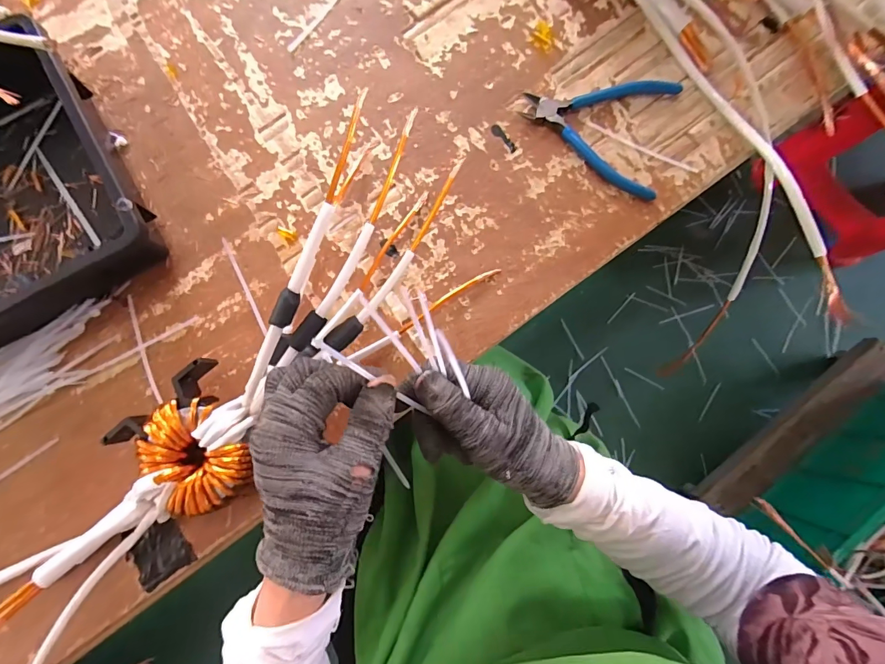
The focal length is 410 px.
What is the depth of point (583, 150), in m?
0.379
